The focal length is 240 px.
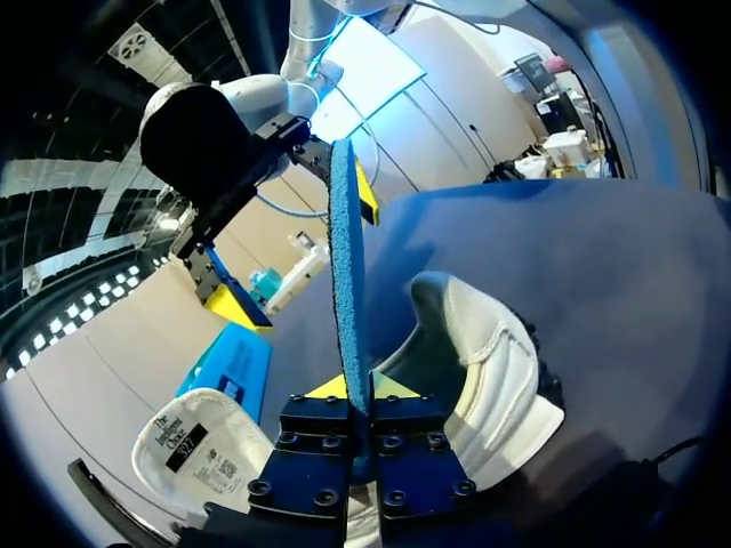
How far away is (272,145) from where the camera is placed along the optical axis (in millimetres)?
140

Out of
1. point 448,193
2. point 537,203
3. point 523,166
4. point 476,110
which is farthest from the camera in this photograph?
point 476,110

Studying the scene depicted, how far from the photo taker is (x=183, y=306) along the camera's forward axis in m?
2.112

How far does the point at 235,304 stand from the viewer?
0.386 feet

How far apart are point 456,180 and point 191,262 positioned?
2337 mm

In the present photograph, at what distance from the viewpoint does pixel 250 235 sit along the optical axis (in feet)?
6.989

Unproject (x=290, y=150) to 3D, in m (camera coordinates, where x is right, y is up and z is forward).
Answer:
(-0.050, 0.089, 0.144)

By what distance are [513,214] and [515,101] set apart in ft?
8.913

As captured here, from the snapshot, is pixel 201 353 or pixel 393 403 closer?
pixel 393 403

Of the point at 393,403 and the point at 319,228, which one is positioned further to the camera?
the point at 319,228

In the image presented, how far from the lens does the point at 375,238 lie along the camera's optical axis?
69.5 centimetres

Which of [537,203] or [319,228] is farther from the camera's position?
[319,228]

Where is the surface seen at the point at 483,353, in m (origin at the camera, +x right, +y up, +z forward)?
(0.046, -0.028, 0.081)

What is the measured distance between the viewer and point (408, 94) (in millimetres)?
1256

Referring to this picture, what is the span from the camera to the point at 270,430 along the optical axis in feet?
1.033

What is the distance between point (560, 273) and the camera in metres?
0.172

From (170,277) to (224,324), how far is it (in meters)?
0.861

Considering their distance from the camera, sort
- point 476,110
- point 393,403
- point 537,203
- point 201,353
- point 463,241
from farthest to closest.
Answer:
point 201,353
point 476,110
point 463,241
point 537,203
point 393,403

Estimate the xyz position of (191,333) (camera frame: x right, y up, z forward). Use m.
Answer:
(-1.830, -0.580, 2.046)

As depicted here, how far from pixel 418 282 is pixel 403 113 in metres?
2.233

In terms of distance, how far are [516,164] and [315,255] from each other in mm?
1947

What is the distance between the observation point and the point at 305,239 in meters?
1.900

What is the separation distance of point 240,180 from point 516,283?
262mm
